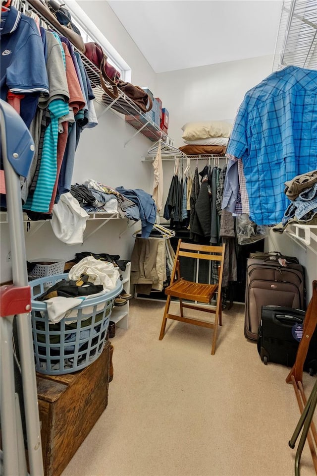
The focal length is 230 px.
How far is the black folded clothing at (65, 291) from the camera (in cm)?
102.0
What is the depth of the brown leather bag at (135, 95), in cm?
198.5
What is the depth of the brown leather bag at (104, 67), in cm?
156.5
